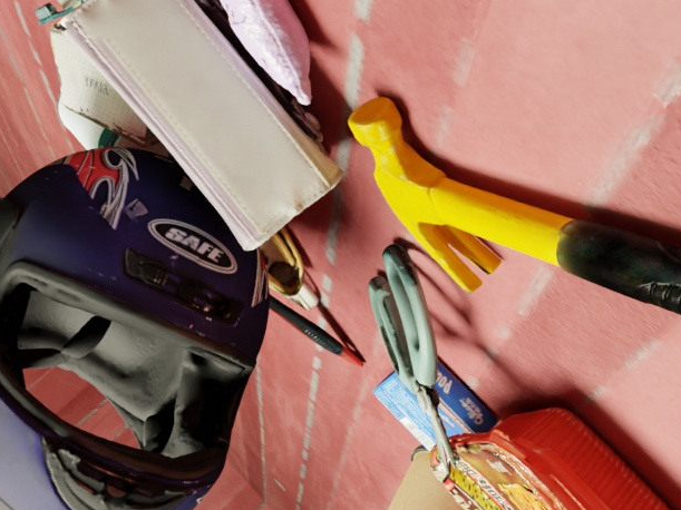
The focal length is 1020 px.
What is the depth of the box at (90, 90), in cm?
87.9
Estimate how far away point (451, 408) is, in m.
0.899
